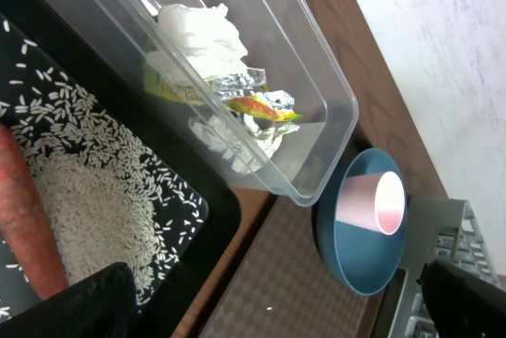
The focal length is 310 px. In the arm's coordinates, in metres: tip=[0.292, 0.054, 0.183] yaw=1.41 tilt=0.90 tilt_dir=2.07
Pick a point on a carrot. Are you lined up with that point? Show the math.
Carrot: at (4, 183)
Going straight down, the gripper lands at: (98, 220)
Offset right in the image: about -0.056 m
Offset up in the image: about 0.027 m
Image right, in the arm's axes = (cos(yaw), sin(yaw)) = (cos(1.41), sin(1.41)) = (0.160, 0.987)
Image up, in the arm's axes = (-sin(yaw), cos(yaw)) = (-0.987, 0.160)
Move = offset right * image right + offset up * image up = -0.056 * (0.160, 0.987) + 0.027 * (-0.987, 0.160) = (-0.036, -0.051) m
Target = tip + move = (0.292, 0.054) + (-0.036, -0.051) = (0.256, 0.003) m
Distance to move = sqrt((-0.036)^2 + (-0.051)^2) = 0.062 m
Lined up (within 0.02 m)? 0.062 >= 0.02, so no
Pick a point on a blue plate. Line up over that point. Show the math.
Blue plate: at (362, 253)
Going straight down, the gripper lands at: (98, 220)
Offset right in the image: about 0.364 m
Offset up in the image: about -0.078 m
Image right, in the arm's axes = (cos(yaw), sin(yaw)) = (cos(1.41), sin(1.41)) = (0.160, 0.987)
Image up, in the arm's axes = (-sin(yaw), cos(yaw)) = (-0.987, 0.160)
Move = offset right * image right + offset up * image up = 0.364 * (0.160, 0.987) + (-0.078) * (-0.987, 0.160) = (0.135, 0.347) m
Target = tip + move = (0.292, 0.054) + (0.135, 0.347) = (0.427, 0.401) m
Distance to move = sqrt(0.135^2 + 0.347^2) = 0.372 m
Lined up before moving (within 0.02 m)? 0.372 >= 0.02, so no
